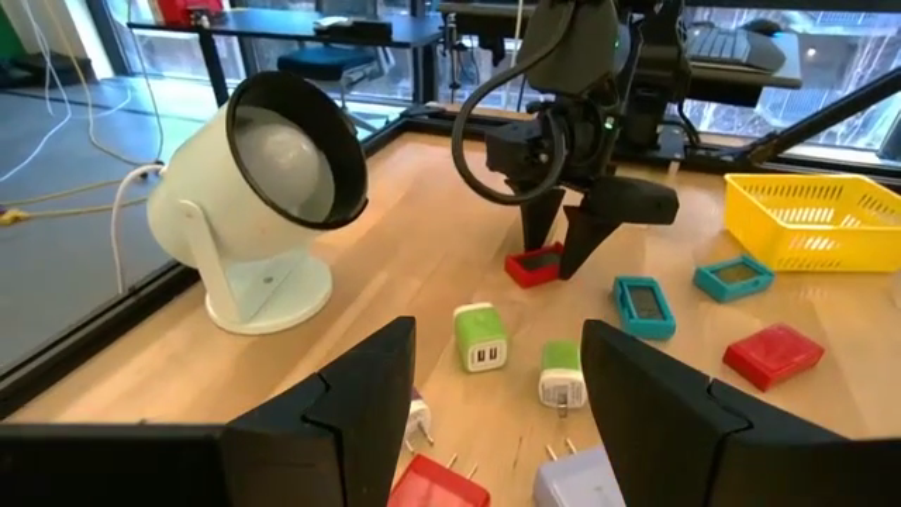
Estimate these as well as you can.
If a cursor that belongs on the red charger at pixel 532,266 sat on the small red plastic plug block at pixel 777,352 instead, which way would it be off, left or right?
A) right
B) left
A)

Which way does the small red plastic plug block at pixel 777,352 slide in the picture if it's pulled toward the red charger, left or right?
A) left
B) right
A)

